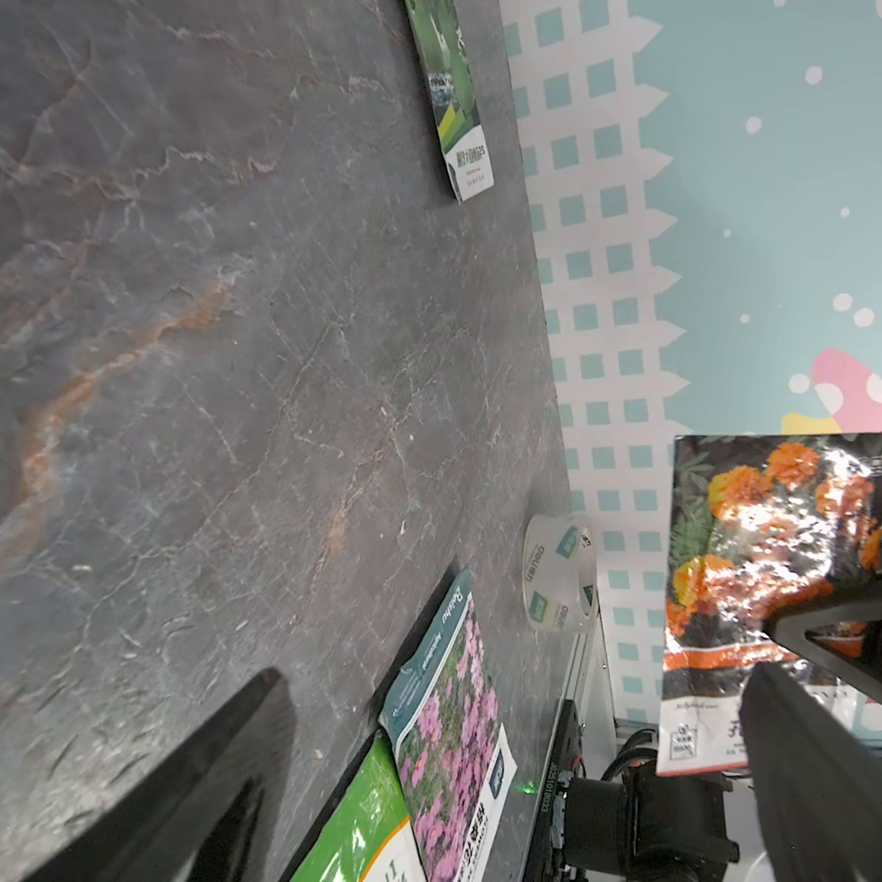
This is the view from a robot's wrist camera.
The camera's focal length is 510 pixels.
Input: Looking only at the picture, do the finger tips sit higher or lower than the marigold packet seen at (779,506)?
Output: lower
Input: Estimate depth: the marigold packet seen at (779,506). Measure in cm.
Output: 24.2 cm
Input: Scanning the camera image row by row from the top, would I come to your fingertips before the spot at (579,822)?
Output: yes
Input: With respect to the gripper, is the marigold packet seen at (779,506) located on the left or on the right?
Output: right
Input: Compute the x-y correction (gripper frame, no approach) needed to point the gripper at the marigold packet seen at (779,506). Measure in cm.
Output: 12.6 cm to the right; 5.9 cm down
